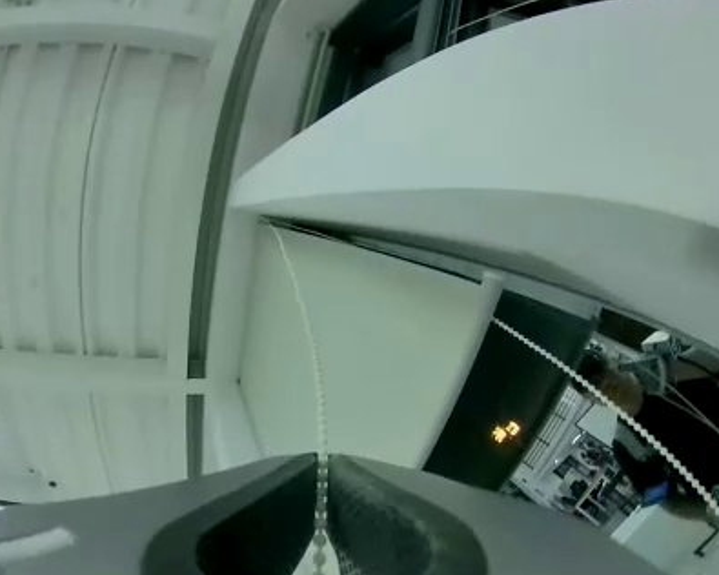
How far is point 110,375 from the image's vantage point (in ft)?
3.120

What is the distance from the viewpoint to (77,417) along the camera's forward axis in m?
0.958

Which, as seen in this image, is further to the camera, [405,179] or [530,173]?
[405,179]

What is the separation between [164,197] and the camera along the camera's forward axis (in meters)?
1.056

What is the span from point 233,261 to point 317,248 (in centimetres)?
63.3

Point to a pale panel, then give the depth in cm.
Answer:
(364,346), 36.9 cm

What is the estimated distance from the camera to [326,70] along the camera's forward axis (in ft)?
3.128

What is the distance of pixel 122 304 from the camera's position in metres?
1.046

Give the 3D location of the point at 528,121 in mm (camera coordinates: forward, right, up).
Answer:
(96, 68, 67)

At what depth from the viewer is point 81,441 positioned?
97.7cm

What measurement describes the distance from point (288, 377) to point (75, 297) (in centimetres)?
121.1

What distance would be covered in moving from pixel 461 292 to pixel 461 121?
15.7cm

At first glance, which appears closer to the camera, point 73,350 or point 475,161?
point 475,161

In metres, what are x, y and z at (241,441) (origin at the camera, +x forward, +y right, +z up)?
(0.808, -0.407, -0.535)

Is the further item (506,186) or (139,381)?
(139,381)

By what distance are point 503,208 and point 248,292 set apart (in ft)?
3.523

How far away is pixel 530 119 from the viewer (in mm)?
96

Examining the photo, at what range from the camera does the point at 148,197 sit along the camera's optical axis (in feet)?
3.338
